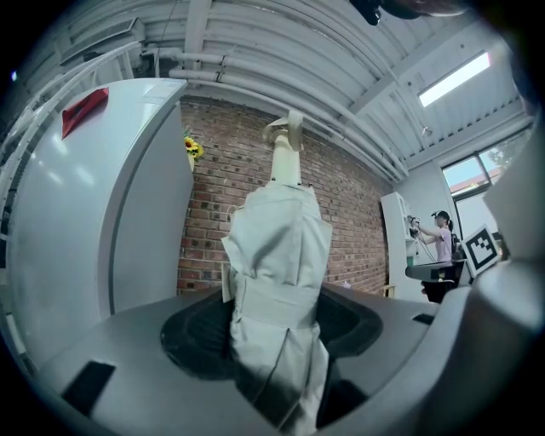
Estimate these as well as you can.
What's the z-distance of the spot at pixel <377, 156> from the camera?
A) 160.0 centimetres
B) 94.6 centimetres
A
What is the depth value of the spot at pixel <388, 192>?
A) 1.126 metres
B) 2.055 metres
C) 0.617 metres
B
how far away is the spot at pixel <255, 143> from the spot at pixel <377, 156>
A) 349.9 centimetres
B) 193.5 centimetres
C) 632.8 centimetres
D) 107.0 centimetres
B
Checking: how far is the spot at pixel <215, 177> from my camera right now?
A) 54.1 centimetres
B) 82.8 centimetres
B
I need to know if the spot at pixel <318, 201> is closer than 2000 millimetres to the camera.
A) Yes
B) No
A
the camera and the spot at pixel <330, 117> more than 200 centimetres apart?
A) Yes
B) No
B
